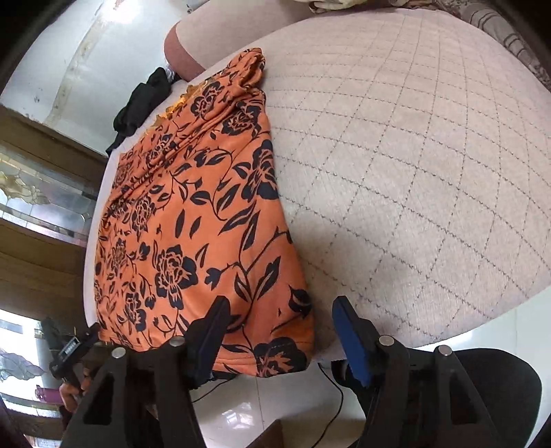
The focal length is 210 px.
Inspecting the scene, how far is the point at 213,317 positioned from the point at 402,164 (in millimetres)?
162

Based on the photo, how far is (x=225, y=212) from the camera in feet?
0.605

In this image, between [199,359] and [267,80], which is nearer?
[199,359]

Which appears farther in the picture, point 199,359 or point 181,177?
point 181,177

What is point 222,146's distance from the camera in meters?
0.227

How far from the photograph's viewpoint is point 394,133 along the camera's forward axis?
0.141 m

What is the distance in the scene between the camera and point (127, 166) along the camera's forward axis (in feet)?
1.304

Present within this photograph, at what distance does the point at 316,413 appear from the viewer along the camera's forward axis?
19.28 inches

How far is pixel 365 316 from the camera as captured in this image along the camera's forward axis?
121mm

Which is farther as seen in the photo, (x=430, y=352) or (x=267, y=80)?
(x=267, y=80)

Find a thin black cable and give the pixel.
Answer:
(342,396)

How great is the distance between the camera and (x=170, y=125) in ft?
1.108

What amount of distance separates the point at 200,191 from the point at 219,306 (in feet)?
0.495

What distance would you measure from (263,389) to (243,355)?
62.3cm

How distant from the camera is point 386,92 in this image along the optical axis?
15.4cm

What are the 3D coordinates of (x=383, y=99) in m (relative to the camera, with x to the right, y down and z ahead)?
(0.104, -0.135, 0.154)

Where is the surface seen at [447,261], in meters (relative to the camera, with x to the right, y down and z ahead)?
(0.110, 0.016, 0.102)

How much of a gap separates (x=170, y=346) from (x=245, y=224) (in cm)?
11.7
